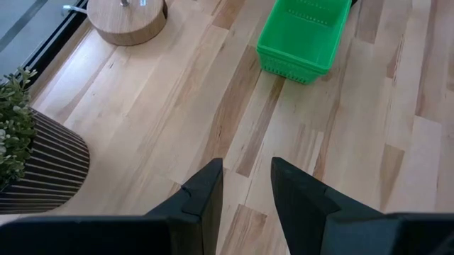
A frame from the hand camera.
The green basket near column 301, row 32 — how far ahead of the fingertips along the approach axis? Looks like 37.7 cm.
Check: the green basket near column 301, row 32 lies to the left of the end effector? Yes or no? No.
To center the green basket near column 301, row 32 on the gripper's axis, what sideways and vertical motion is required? Shift 12.8 cm to the right and 8.0 cm up.
